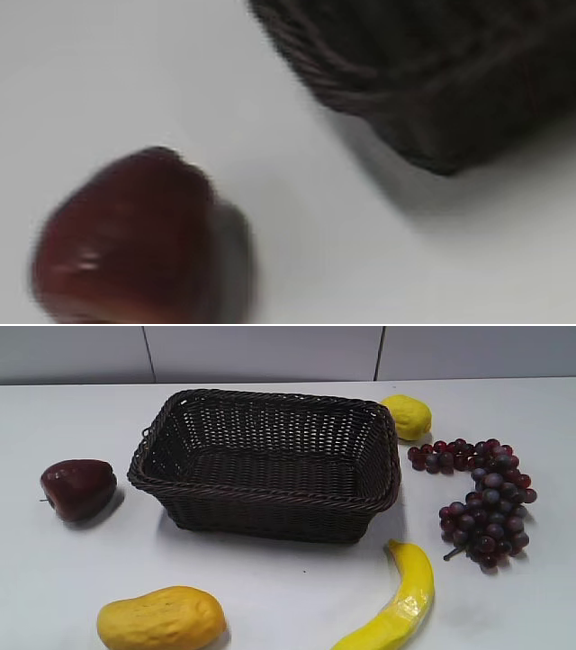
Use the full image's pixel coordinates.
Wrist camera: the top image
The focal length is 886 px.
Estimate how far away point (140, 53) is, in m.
0.410
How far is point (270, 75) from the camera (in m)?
0.394
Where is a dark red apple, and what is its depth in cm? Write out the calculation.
Location: (136, 254)
Edge pixels: (37, 241), (223, 260)
Apparent span = √((223 − 37)² + (260 − 241)²) = 187 px
Real span ≈ 6.9 cm
Depth = focal length × real span ÷ apparent span = 886 × 6.9 ÷ 187 = 32.7 cm
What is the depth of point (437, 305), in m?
0.335
